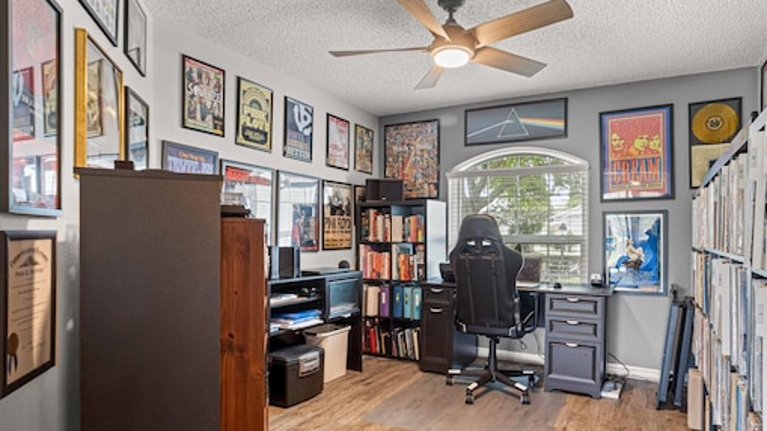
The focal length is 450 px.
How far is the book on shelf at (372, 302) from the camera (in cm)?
441.4
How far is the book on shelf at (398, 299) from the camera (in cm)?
433.2
